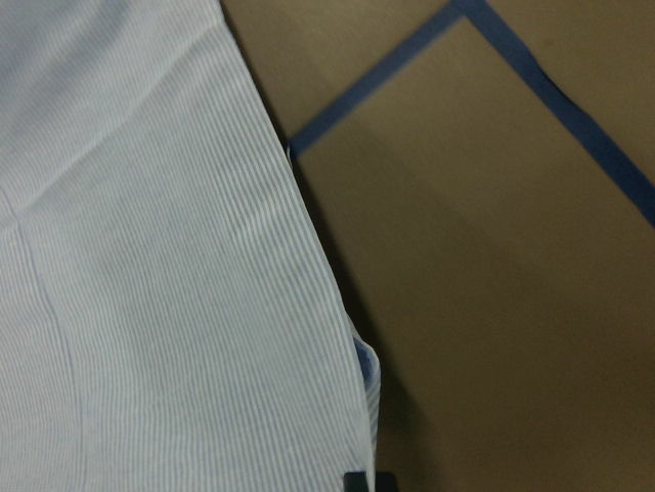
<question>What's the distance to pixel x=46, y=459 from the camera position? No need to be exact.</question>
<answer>10 inches</answer>
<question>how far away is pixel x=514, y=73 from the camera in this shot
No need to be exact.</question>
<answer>8 inches</answer>
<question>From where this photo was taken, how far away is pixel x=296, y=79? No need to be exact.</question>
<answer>9 inches</answer>
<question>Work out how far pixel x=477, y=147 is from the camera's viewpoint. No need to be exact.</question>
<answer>8 inches</answer>
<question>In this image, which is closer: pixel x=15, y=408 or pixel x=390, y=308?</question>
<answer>pixel x=390, y=308</answer>
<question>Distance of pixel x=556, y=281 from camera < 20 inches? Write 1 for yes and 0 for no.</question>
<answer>1</answer>
